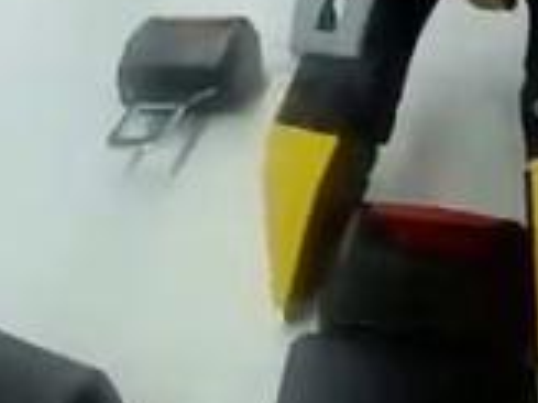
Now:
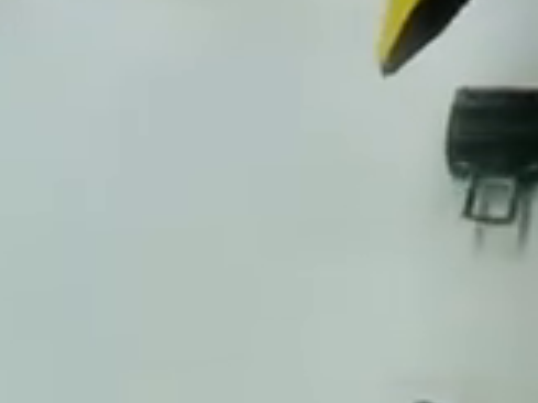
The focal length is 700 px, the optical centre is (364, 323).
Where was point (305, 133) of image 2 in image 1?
[6, 75]
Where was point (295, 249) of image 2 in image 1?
out of view
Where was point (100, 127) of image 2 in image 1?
out of view
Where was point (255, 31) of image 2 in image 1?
out of view
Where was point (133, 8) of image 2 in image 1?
out of view
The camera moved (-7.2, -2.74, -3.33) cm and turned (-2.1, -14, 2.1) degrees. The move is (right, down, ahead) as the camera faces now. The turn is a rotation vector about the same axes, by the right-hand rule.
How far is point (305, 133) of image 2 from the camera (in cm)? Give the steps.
Same point in image 1: (6, 75)
Lens distortion: too large to triangulate
Depth ~ 35.5 cm
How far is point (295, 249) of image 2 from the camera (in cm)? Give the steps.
Same point in image 1: out of view, so can't triangulate
Depth ~ 29.6 cm
